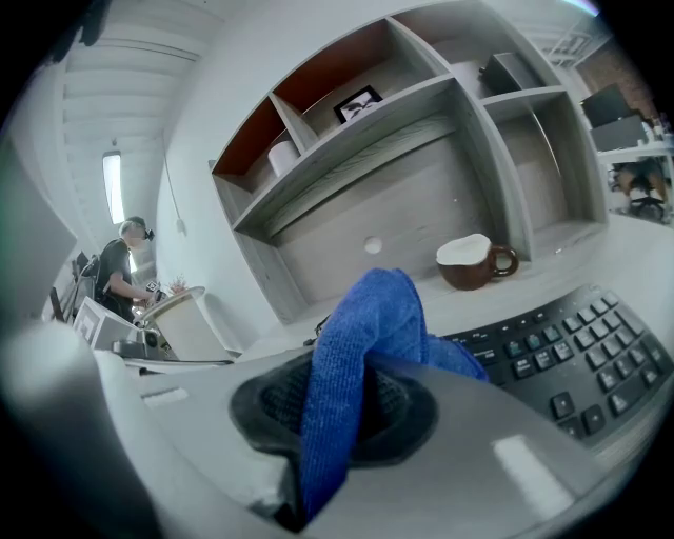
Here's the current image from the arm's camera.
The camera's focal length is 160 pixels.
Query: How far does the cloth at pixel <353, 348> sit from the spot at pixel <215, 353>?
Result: About 123.7 cm, straight-line.
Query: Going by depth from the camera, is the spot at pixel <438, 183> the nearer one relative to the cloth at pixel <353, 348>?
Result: No.
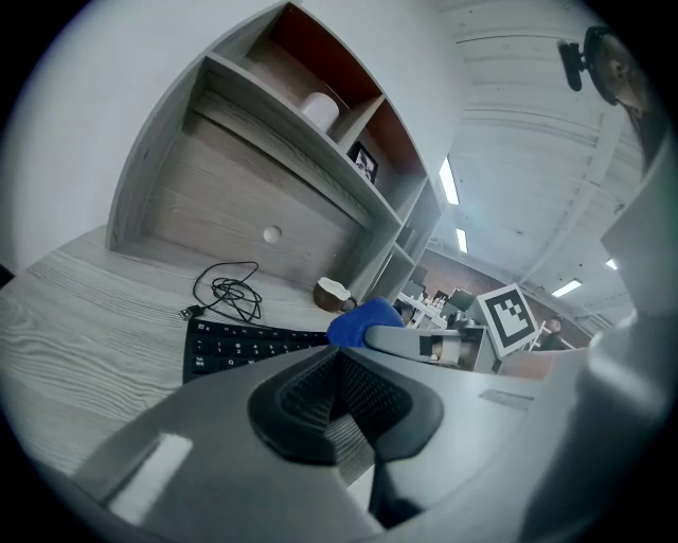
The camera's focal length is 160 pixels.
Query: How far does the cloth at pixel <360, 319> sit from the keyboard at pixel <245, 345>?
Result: About 13.7 cm, straight-line.
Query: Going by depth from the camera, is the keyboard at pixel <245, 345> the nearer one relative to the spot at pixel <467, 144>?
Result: Yes.
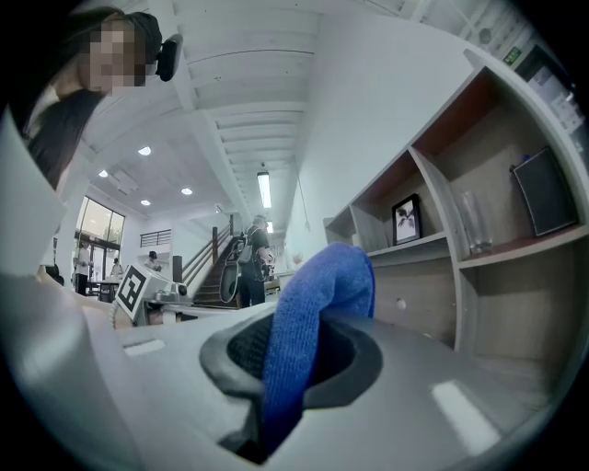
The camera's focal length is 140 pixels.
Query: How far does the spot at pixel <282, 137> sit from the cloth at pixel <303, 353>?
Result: About 235.3 cm, straight-line.
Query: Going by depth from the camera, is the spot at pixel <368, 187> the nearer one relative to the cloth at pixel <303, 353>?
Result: No.
